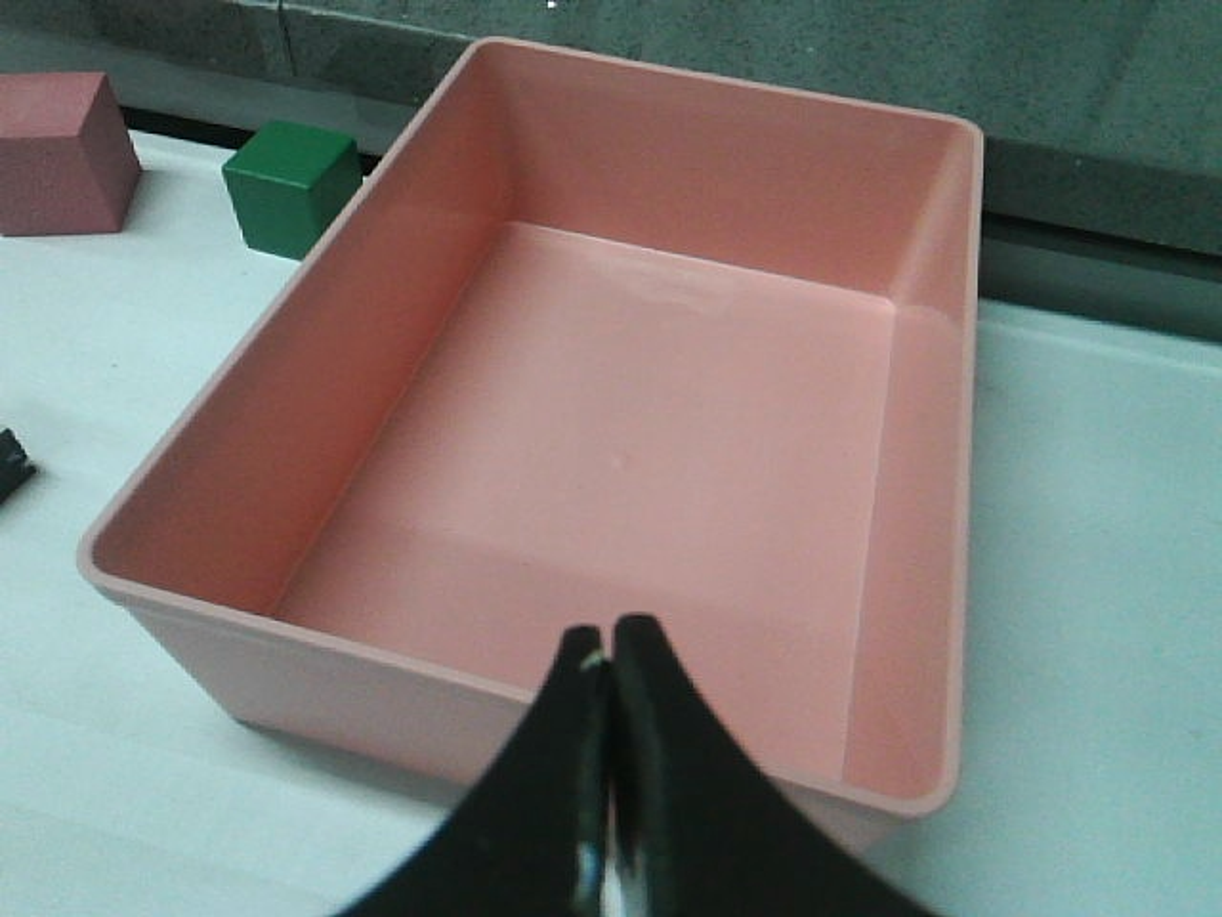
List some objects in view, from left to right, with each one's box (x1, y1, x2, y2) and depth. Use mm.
- dark pink block: [0, 73, 141, 235]; 473 mm
- pink plastic bin: [80, 40, 981, 846]; 466 mm
- green block: [221, 122, 361, 258]; 464 mm

